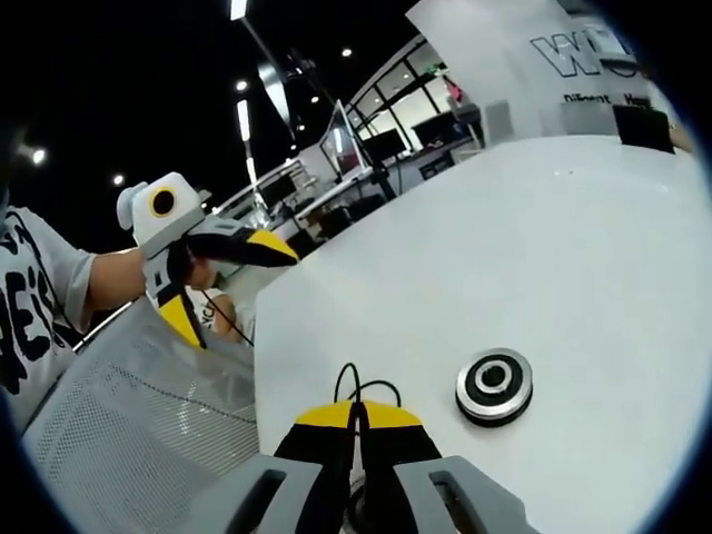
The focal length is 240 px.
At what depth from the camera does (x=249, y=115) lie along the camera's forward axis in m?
2.145

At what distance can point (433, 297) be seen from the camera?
0.212 meters

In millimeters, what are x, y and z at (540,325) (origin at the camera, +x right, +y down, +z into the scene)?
(123, 29, 123)

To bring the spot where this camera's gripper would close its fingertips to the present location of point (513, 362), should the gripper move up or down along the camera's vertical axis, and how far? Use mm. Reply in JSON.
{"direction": "up", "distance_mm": 21}

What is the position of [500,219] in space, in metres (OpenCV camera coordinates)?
(0.190, -0.085, 0.267)

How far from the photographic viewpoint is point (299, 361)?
23.1cm

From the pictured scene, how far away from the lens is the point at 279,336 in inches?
11.84

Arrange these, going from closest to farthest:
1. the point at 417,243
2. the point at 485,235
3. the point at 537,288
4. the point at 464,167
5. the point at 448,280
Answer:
1. the point at 537,288
2. the point at 448,280
3. the point at 485,235
4. the point at 417,243
5. the point at 464,167

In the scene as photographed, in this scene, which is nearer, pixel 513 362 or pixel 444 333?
pixel 513 362

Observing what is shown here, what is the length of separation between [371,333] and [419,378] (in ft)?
0.253

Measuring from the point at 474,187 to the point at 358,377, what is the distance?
0.446 m

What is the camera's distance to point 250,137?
111.51 inches

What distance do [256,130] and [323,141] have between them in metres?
1.807

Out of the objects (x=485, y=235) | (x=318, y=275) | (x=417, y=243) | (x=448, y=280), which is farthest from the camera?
(x=318, y=275)

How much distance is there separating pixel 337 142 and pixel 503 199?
2.208ft

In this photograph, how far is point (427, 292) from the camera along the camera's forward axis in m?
0.223

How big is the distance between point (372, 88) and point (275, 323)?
4444 millimetres

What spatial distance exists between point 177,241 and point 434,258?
28.8cm

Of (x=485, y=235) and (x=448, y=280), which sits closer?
(x=448, y=280)

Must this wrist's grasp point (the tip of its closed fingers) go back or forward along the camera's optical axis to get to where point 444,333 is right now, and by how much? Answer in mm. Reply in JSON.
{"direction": "forward", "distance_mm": 43}

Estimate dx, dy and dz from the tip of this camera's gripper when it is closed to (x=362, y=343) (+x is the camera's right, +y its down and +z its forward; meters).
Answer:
(-0.001, -0.007, 0.083)

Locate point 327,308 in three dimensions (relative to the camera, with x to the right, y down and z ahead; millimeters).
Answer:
(-40, 33, 300)

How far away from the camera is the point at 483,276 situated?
0.197m

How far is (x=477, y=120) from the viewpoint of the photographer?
1672mm

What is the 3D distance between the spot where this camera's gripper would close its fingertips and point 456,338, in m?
0.078

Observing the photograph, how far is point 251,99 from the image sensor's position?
2060 mm

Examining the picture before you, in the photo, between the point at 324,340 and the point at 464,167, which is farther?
the point at 464,167
